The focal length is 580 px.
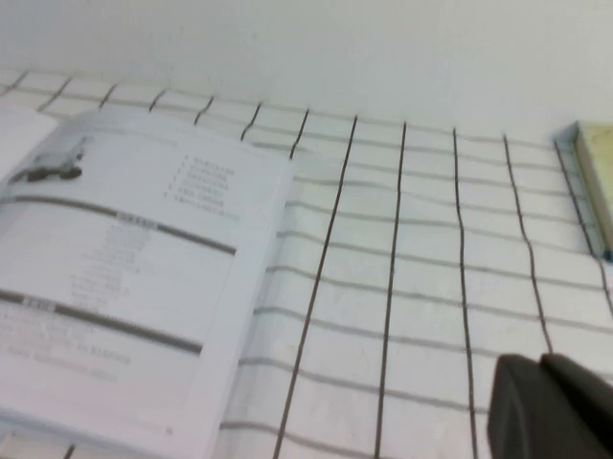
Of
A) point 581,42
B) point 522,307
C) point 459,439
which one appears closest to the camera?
point 459,439

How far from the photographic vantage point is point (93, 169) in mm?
423

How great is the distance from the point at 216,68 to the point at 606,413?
505 millimetres

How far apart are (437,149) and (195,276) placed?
26.0 centimetres

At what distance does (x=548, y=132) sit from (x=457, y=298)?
0.813 ft

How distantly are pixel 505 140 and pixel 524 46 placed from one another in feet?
0.276

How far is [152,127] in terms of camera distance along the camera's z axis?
47.8 cm

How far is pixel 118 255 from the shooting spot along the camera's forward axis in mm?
359

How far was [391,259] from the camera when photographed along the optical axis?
15.47 inches

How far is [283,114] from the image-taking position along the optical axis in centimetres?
54.0

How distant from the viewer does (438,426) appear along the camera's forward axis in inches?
11.61

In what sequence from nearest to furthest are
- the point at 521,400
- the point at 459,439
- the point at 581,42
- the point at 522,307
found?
the point at 521,400 → the point at 459,439 → the point at 522,307 → the point at 581,42

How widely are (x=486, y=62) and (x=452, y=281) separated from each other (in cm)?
22.4

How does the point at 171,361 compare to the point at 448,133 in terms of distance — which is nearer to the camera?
the point at 171,361

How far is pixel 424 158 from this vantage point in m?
0.501

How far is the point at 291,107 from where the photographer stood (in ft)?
1.810

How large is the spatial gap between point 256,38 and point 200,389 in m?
0.340

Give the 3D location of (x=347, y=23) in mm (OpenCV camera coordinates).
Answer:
(36, -187, 498)

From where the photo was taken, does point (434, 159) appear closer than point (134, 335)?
No

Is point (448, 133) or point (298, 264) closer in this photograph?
point (298, 264)

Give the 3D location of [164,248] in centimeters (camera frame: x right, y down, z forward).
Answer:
(-9.0, 0.4, 37.3)

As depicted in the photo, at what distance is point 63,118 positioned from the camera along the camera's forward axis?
506 mm

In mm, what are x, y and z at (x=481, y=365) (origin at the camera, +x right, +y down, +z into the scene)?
(99, 70, 328)
